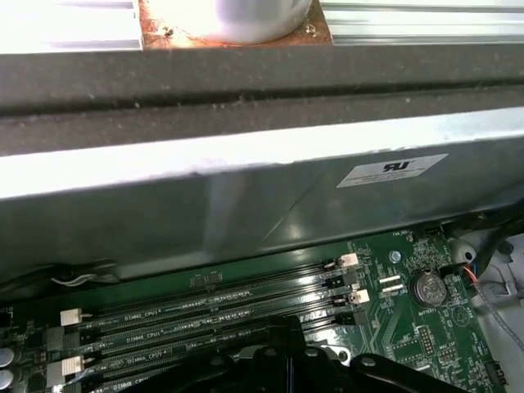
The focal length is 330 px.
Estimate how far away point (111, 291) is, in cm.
16.8
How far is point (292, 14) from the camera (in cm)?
25.6
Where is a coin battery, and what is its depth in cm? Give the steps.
Position in the image: (426, 286)
Endpoints: (419, 272), (436, 307)
Apparent size = √((436 - 419)² + (307 - 272)²) = 39 px
Actual size ≈ 2.2 cm
Depth = focal length × actual size / apparent size = 330 × 2.2 / 39 = 18.6 cm
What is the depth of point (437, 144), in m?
0.050
